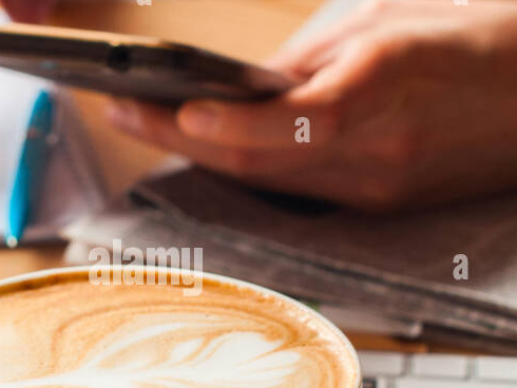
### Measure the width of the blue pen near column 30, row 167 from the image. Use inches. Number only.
0.4

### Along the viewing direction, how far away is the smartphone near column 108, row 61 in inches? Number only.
27.1

